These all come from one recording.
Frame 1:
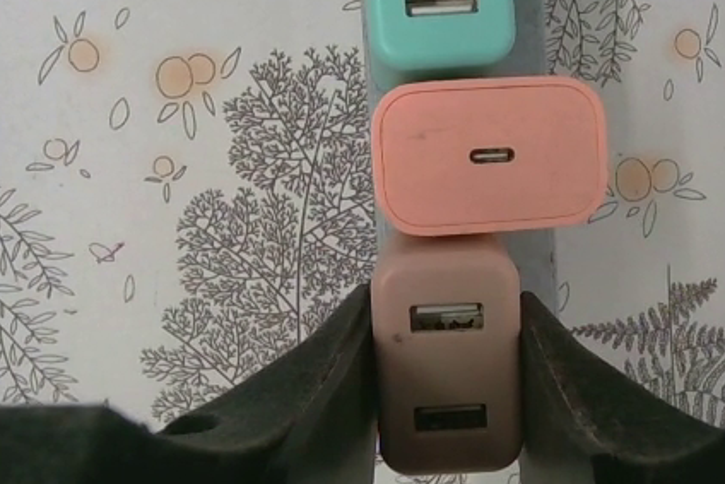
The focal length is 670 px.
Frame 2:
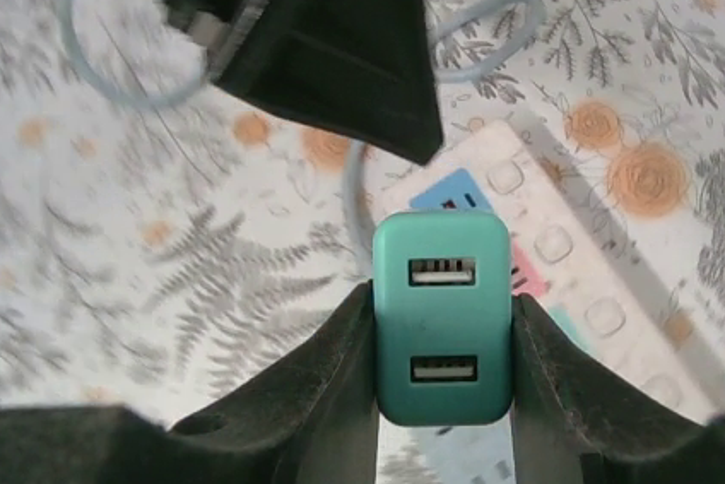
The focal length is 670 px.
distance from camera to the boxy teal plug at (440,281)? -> 4.9 in.
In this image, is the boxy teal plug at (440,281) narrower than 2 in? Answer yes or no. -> Yes.
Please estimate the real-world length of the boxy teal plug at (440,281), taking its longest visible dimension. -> 1.5 in.
